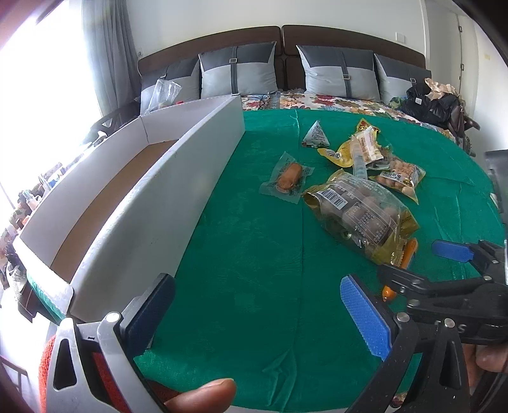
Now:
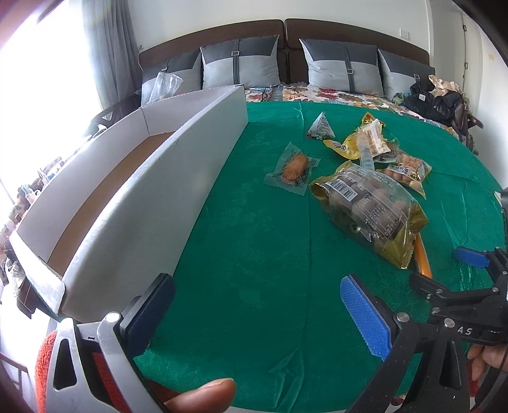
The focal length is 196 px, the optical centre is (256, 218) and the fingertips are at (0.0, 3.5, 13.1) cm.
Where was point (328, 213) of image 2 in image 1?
[320, 221]
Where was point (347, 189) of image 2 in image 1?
[337, 198]
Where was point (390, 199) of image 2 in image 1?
[379, 207]
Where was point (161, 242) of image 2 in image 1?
[161, 248]
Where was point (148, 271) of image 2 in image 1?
[148, 274]
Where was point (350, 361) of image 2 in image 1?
[342, 361]
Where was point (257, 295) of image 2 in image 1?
[251, 299]
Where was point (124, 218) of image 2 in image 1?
[128, 226]
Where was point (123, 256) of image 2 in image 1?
[127, 262]
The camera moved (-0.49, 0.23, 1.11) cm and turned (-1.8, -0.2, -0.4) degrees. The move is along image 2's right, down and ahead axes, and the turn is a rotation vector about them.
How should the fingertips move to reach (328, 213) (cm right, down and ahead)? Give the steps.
Same point in image 1: (320, 221)
Lens distortion: small
Corrected for the turn = (320, 221) rotated by (1.8, 0.2, 0.4) degrees = (321, 215)
Parallax in x = 321 - 328 = -7 px, too small to triangulate
Estimated depth: about 21.1 cm
Right of the camera: about 8.1 cm
Down from the camera: about -0.6 cm
Offset = (right, down, depth) - fingertips = (8.1, -0.6, 21.1) - (0.0, 3.5, 13.1) = (8.1, -4.1, 8.0) cm
Between the fingers? no
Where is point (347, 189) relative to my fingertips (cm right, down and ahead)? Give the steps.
Same point in image 1: (337, 198)
Lens distortion: small
Corrected for the turn = (337, 198) rotated by (1.8, 0.2, 0.4) degrees = (338, 192)
Parallax in x = 338 - 347 = -9 px, too small to triangulate
Estimated depth: about 17.8 cm
Right of the camera: about 9.0 cm
Down from the camera: about -2.9 cm
Offset = (right, down, depth) - fingertips = (9.0, -2.9, 17.8) - (0.0, 3.5, 13.1) = (9.0, -6.4, 4.7) cm
Between the fingers? no
